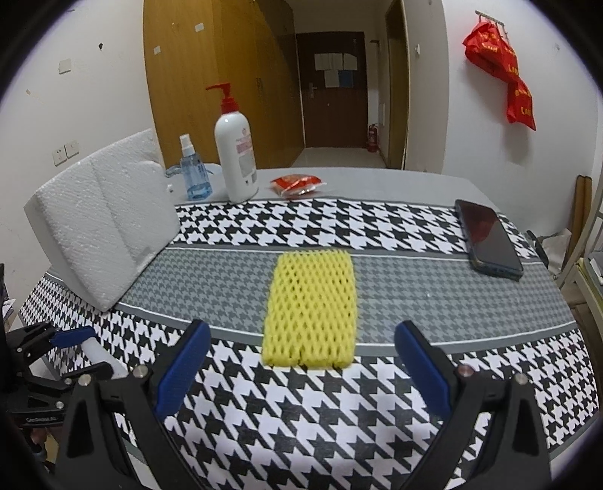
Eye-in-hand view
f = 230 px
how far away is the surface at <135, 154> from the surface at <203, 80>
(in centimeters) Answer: Best guess: 130 centimeters.
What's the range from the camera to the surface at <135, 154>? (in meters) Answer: I'd say 0.20 meters.
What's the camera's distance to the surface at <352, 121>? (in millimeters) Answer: Around 3153 millimeters.
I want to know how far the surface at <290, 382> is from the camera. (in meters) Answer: About 0.14 meters from the camera.
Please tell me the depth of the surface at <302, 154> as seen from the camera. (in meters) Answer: Maybe 3.27 meters.
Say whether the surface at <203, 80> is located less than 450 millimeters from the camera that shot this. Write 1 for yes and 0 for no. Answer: 0
